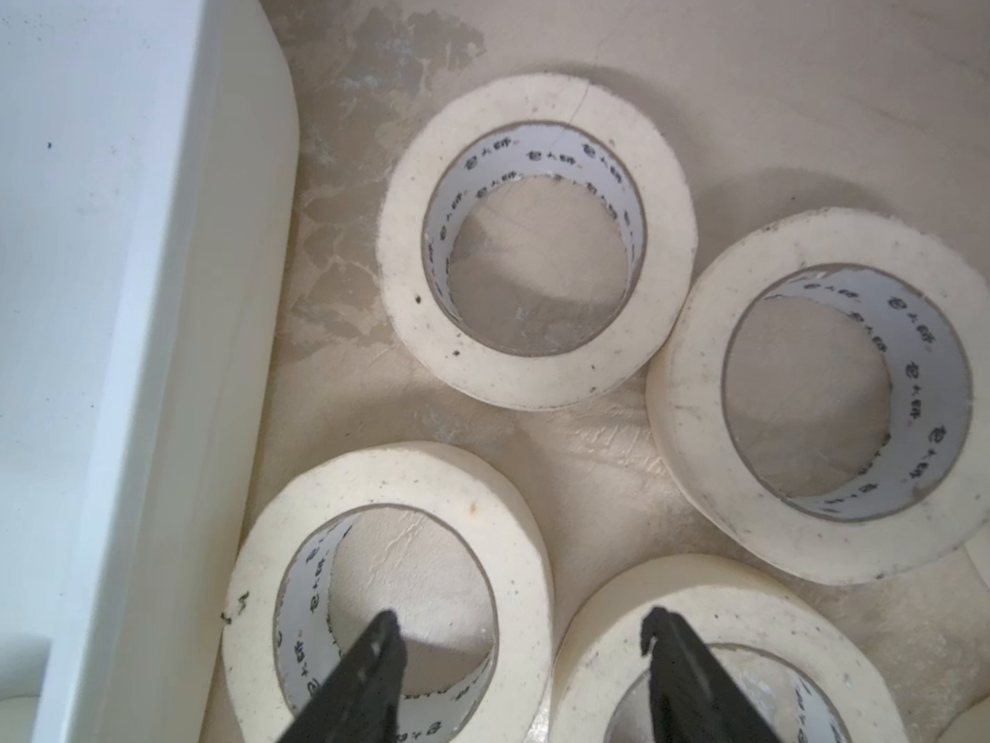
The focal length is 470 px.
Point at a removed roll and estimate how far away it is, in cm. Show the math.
Location: (844, 259)
Edges: (733, 537), (956, 254)
Span in pixels = sqrt((956 - 733)^2 + (537 - 254)^2) = 360 px
Actual span ≈ 11.6 cm
Distance = focal length * actual span / span in pixels = 470 * 11.6 / 360 = 15.1 cm
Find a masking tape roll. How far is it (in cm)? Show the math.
Location: (532, 125)
Edges: (464, 392), (607, 91)
Span in pixels = sqrt((607 - 464)^2 + (392 - 91)^2) = 333 px
Actual span ≈ 11.4 cm
Distance = focal length * actual span / span in pixels = 470 * 11.4 / 333 = 16.1 cm
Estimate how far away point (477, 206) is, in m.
0.208
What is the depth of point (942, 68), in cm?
19.9
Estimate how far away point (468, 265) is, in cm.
20.7
